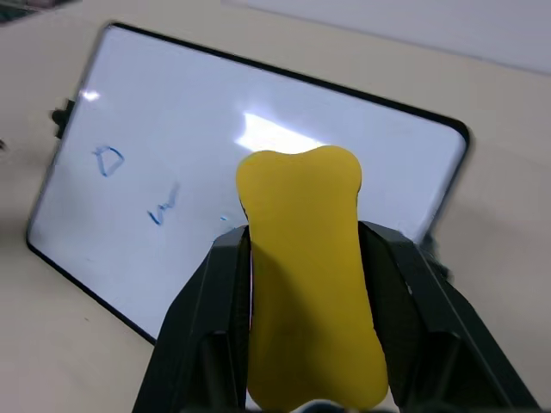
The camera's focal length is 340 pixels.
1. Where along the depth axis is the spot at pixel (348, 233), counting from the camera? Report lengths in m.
I'd say 0.091 m.
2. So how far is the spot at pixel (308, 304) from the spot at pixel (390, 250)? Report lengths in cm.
Looks like 2.4 cm.
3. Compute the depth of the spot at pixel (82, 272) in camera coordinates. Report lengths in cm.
Roughly 27.6 cm from the viewpoint.
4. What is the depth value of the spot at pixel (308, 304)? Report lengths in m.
Roughly 0.084 m from the viewpoint.
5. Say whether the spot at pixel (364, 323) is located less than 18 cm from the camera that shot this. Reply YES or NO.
YES
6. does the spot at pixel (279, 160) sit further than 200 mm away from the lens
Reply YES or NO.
NO
